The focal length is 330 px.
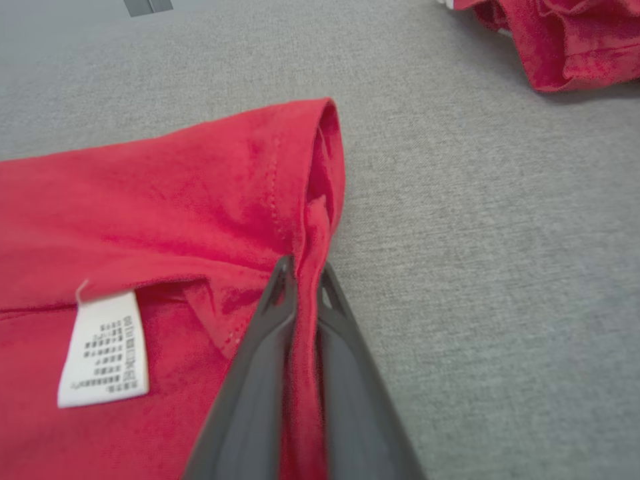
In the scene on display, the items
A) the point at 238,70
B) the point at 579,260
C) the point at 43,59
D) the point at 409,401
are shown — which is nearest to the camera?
the point at 409,401

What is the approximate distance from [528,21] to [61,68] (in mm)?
284

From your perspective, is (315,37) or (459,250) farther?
(315,37)

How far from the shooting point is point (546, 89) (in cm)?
16.3

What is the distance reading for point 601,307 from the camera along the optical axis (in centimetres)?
11.1

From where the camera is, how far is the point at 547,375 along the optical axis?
10.1 centimetres

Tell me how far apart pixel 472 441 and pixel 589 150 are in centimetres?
13.1

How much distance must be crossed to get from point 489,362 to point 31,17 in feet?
2.578

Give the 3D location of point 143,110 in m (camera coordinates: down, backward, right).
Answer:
(-0.071, -0.171, -0.096)

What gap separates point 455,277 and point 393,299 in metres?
0.023

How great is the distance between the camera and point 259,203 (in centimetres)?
11.0

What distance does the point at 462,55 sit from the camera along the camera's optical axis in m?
0.190

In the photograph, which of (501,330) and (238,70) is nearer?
(501,330)

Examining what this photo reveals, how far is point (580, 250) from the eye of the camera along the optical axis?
0.121 metres

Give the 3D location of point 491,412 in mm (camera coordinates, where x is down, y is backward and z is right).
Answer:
(49, -97, 49)

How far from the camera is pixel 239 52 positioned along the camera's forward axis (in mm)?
203

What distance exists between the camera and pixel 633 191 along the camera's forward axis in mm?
135

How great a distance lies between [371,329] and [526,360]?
0.152 feet

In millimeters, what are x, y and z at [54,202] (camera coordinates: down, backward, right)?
(-16, -128, -111)

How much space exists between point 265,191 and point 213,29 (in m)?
0.189

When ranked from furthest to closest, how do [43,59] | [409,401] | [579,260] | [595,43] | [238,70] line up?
1. [43,59]
2. [238,70]
3. [595,43]
4. [579,260]
5. [409,401]

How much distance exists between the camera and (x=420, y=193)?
0.444 feet
